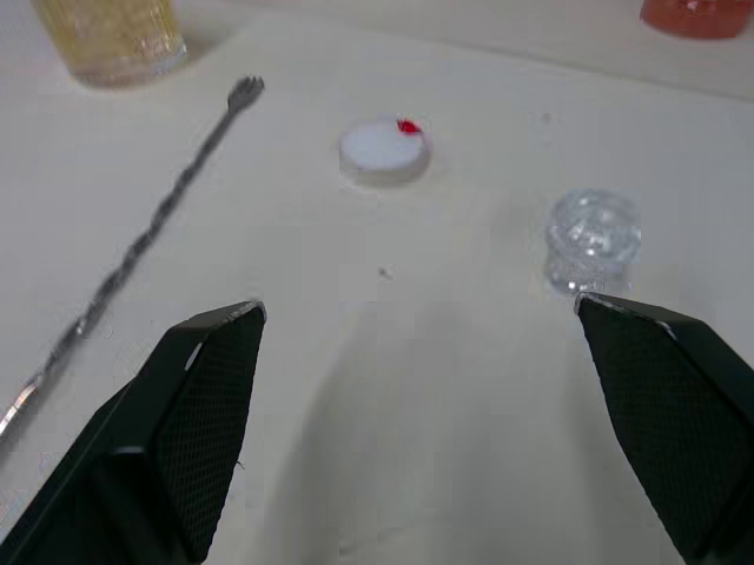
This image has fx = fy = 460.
Input: If this photo were printed on clear film and viewed from the front, would the small white cap seen at column 383, row 152 be on the right or left of the bottle seen at column 687, row 18?
Output: Left.
Input: Suppose a half-photo thumbnail must include the bottle seen at column 687, row 18. Which half, right or left, should it show?
Output: Right.
